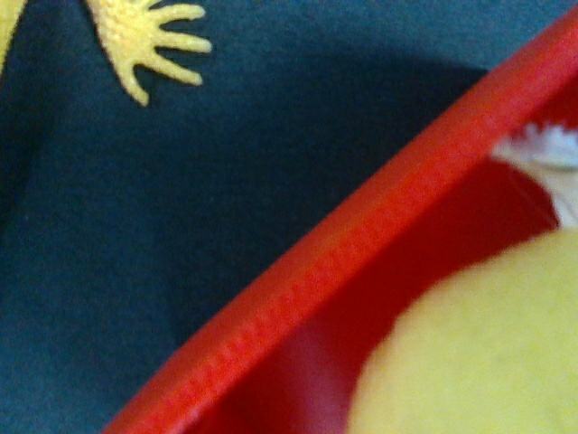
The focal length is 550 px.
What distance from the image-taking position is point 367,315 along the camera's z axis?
5.03 inches

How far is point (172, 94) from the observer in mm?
132

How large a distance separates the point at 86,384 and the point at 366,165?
3.35 inches

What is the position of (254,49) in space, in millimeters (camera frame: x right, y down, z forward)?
(-9, -40, 132)

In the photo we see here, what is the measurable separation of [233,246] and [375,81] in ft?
0.170

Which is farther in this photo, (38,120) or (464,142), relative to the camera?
(38,120)

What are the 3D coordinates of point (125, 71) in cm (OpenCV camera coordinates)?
(-3.8, -3.4, 12.8)

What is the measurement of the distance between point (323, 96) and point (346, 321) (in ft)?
0.175

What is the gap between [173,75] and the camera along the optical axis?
0.425ft

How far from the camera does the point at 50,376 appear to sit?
0.435ft

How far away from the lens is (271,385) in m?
0.127

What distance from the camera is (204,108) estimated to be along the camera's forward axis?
0.132 m

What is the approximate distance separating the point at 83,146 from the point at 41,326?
0.145ft

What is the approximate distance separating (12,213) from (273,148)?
6.4 centimetres

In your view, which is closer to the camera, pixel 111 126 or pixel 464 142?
pixel 464 142

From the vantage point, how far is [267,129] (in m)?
0.132

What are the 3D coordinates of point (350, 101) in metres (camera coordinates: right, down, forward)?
(0.014, -0.028, 0.131)

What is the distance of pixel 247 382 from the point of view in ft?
0.416

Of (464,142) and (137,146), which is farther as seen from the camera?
(137,146)

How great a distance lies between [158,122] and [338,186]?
4.6cm

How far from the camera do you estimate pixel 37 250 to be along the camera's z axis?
0.435ft
